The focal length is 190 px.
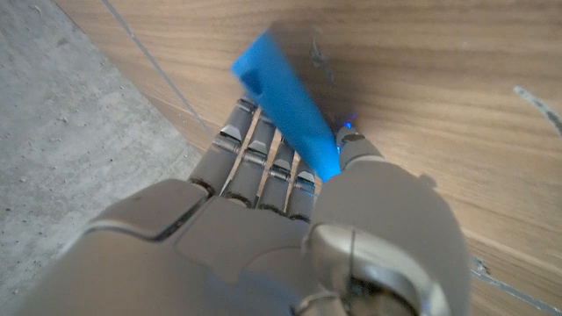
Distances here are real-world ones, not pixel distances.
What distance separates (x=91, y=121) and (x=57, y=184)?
134 millimetres

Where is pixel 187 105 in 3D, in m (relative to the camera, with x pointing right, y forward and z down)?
(-0.166, 0.334, -0.093)

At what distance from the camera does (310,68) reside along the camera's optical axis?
0.129 meters

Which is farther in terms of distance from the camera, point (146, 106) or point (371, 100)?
point (146, 106)

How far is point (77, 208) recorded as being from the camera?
0.431m

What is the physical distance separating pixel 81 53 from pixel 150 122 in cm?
16.5

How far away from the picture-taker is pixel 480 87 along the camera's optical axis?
0.085 metres

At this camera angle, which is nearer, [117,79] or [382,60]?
[382,60]

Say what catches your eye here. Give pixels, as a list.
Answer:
- blue handle (285, 104)

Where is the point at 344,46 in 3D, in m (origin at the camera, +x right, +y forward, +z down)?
(0.033, 0.106, -0.059)

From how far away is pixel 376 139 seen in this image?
0.470ft

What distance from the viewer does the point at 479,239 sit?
163mm

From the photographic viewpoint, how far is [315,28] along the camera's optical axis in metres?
0.107

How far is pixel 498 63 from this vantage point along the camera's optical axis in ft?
0.252

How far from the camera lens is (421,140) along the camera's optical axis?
122mm

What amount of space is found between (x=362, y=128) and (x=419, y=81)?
0.049m

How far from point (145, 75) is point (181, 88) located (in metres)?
0.114
